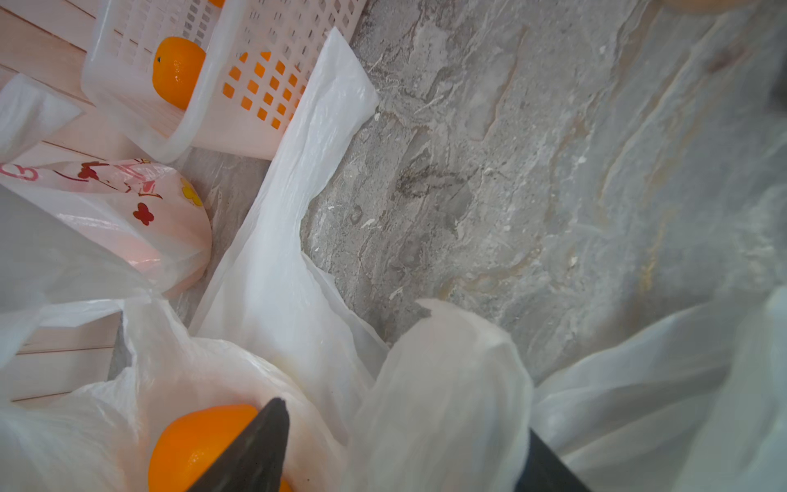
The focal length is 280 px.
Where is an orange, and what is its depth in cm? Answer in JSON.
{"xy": [178, 60], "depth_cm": 31.3}
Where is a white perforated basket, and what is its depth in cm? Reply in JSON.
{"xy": [260, 39], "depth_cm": 16.6}
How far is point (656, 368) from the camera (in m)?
0.119
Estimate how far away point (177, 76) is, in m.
0.312
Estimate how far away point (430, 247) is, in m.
0.179
